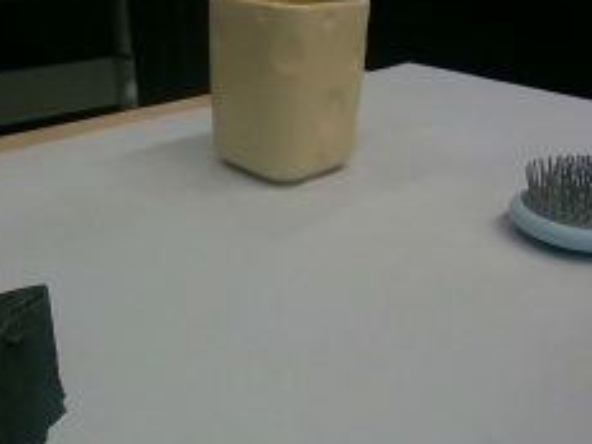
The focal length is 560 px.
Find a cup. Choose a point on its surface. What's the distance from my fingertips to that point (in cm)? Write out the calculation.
Where the fingertips would meet: at (325, 325), depth: about 11.4 cm
Cup: at (287, 31), depth: about 32.2 cm
Forward = object depth - fingertip depth = 32.2 - 11.4 = 20.8 cm
Right of the fingertips: about -0.5 cm
Down from the fingertips: about -15.7 cm
Total distance = sqrt(forward^2 + right^2 + down^2) = sqrt(20.8^2 + (-0.5)^2 + (-15.7)^2) = 26.1 cm
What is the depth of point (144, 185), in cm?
37.2
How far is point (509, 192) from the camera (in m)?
0.379
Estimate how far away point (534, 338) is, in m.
0.243
